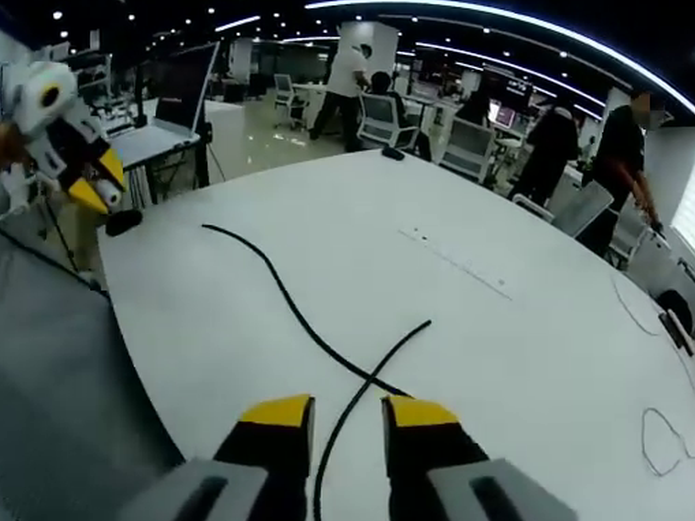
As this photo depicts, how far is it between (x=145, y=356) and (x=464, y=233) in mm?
710

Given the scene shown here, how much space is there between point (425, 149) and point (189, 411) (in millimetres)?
3317

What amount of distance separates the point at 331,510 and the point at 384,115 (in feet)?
9.783

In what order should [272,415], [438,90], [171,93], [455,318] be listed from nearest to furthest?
[272,415] → [455,318] → [171,93] → [438,90]

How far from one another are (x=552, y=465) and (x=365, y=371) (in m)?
0.304

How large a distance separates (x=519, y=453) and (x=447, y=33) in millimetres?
6502

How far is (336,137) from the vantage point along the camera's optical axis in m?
4.207

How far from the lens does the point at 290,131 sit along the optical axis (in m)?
4.253

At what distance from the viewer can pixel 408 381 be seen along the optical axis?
341 mm

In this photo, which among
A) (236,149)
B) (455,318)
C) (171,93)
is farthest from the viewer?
(236,149)

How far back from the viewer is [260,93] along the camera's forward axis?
5029 millimetres

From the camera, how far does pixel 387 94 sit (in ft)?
8.115

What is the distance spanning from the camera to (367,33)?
439.3 cm

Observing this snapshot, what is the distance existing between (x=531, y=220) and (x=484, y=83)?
8.473 ft

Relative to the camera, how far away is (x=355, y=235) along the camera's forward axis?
0.598m

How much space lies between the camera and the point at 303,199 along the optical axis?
0.695 meters

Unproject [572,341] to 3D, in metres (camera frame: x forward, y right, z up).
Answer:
(0.421, 0.443, -0.156)

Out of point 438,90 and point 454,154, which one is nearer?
point 454,154

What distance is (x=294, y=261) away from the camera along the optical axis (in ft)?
1.653

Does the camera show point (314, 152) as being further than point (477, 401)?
Yes

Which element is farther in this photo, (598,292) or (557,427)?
(598,292)

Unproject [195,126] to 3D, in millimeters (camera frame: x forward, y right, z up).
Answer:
(561, -359, 322)

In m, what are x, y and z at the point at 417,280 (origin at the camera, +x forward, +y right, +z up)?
(0.508, 0.125, -0.035)
